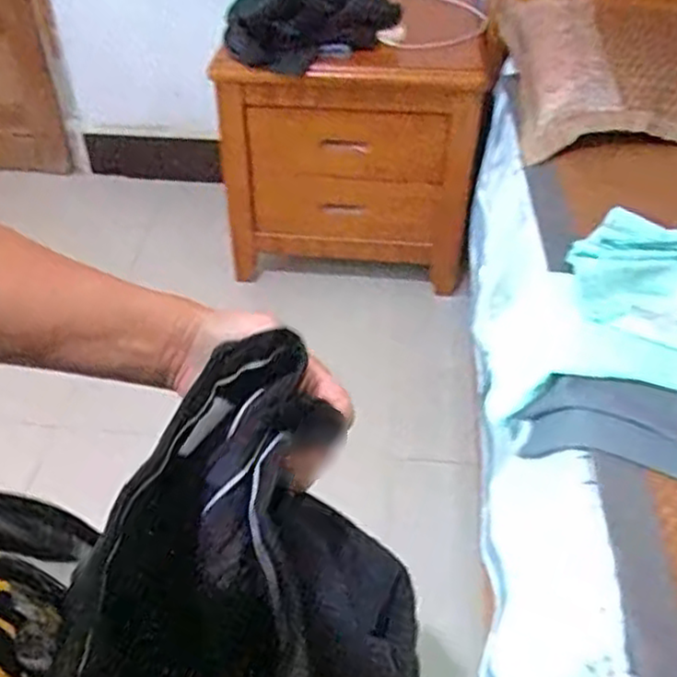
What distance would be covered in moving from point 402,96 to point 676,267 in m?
0.646

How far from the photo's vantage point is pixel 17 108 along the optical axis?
186.2 cm

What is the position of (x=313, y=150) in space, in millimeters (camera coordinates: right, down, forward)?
(-50, -373, 1422)

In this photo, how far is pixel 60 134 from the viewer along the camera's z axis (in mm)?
1907

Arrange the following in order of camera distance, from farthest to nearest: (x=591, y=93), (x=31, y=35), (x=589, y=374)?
(x=31, y=35)
(x=591, y=93)
(x=589, y=374)

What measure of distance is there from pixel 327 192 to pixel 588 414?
896mm

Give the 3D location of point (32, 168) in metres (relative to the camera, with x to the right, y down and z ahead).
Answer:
(-0.840, -0.468, 1.936)

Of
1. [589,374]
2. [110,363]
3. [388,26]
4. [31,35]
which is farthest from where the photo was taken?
[31,35]

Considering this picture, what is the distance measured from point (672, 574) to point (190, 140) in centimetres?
155.3

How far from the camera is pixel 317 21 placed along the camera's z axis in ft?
4.224

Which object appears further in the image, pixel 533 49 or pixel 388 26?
pixel 388 26

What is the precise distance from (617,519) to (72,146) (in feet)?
5.738

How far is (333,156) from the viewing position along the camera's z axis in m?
1.421

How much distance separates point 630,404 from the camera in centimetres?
70.0

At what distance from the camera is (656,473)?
65.6cm

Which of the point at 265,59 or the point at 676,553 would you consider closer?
the point at 676,553

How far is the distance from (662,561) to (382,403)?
86.6 cm

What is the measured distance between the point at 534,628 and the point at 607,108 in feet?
2.549

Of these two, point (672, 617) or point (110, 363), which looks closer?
point (110, 363)

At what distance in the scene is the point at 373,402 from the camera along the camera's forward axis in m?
1.437

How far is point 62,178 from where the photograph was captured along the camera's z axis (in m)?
1.945

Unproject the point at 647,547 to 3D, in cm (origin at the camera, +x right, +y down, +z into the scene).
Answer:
(24.7, 16.6, 60.8)

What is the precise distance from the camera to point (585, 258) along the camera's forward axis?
84.3cm
